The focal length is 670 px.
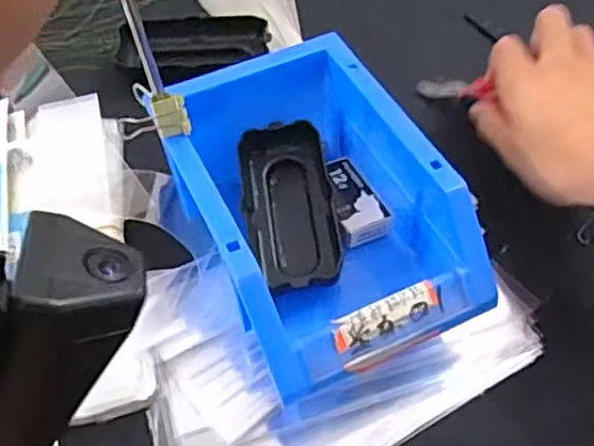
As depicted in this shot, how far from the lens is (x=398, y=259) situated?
15.79 inches

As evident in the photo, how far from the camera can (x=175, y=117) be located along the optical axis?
1.166 feet

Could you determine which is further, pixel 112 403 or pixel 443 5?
pixel 443 5

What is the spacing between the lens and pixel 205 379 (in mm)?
368

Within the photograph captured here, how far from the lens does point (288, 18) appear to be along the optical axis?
541 mm

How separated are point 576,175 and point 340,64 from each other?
14.7 centimetres

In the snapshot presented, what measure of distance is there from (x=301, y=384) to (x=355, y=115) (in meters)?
0.17

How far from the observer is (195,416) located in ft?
1.16

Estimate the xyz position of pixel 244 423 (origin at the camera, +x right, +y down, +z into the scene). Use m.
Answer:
(-0.027, 0.105, 0.354)

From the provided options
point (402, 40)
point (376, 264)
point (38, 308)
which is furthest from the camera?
point (402, 40)

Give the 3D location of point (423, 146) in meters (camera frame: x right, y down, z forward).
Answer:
(0.067, -0.040, 0.351)

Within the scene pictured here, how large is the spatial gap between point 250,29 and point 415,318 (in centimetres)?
29.6

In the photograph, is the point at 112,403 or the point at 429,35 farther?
the point at 429,35

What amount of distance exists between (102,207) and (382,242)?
6.88 inches

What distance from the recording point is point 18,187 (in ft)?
1.39

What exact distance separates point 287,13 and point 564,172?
0.28 metres

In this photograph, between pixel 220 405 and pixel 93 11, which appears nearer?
pixel 220 405

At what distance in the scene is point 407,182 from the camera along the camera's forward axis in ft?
1.21

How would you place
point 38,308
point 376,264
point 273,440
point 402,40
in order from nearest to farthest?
point 38,308
point 273,440
point 376,264
point 402,40

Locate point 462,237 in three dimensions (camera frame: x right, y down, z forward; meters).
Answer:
(0.084, 0.007, 0.340)

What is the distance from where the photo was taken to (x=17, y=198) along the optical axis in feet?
1.37

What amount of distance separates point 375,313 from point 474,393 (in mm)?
85

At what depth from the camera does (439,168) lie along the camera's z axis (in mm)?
341
